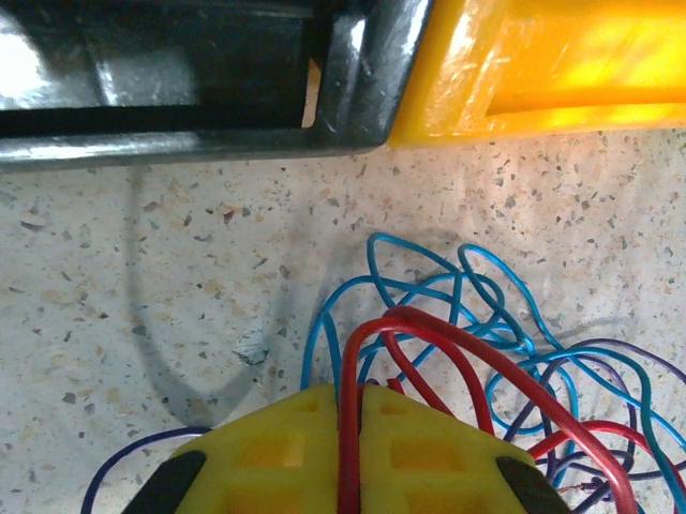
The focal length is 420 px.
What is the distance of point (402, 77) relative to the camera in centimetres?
6.4

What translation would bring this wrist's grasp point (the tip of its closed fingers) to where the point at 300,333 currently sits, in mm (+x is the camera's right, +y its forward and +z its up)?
(-12, 12, 15)

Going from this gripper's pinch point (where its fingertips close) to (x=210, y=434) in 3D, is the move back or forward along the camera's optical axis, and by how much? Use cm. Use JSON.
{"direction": "back", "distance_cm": 2.4}

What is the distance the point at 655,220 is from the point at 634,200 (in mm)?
12

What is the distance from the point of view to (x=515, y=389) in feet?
0.419

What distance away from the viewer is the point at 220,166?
0.096 metres

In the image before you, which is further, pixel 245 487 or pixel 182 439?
pixel 182 439

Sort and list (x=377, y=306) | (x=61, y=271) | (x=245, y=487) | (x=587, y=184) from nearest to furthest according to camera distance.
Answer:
(x=245, y=487), (x=61, y=271), (x=377, y=306), (x=587, y=184)

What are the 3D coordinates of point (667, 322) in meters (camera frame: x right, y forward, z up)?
(0.115, 0.147, -0.024)

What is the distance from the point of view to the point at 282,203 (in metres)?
0.101

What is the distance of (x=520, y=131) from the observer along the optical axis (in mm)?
83

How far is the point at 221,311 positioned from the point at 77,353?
31 mm

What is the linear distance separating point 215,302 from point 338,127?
5.2 centimetres

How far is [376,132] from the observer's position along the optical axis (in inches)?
2.82

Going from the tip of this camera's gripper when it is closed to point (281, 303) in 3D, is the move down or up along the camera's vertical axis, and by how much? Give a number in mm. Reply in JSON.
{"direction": "up", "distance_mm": 23}

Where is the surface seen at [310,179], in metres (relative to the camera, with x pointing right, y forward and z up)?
(-0.008, 0.103, 0.019)

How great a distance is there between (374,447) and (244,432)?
0.87 inches

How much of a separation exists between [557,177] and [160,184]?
11.2 cm

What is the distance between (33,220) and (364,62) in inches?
2.94

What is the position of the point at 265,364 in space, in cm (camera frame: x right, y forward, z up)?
(-1.9, 10.3, -2.7)

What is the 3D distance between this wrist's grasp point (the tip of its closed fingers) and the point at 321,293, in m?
0.029

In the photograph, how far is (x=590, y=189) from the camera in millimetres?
132

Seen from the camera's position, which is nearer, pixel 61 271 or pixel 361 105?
pixel 361 105

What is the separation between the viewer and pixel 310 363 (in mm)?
106

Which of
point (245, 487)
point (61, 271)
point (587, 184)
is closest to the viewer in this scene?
point (245, 487)

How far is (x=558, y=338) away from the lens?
0.132 m
